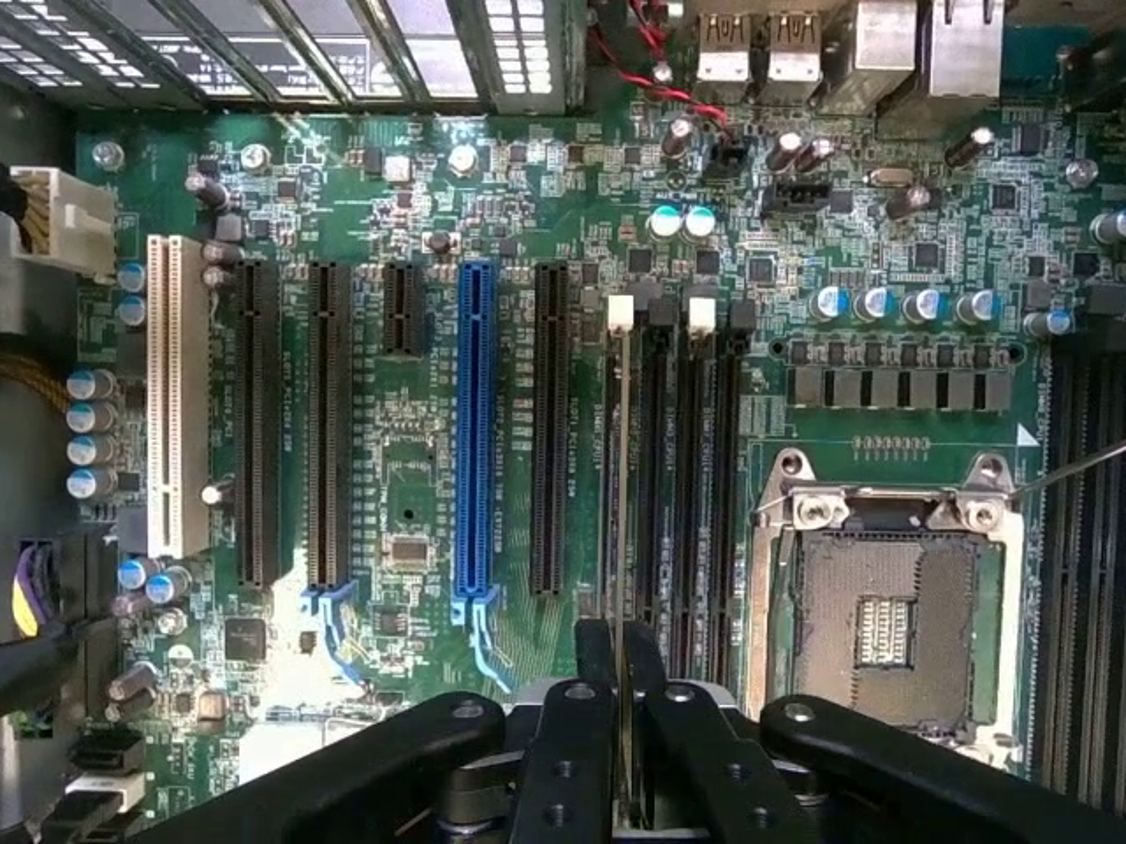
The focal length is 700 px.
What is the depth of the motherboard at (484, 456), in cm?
19.6
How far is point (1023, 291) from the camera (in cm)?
19.0
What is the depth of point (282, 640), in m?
0.199
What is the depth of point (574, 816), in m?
0.074
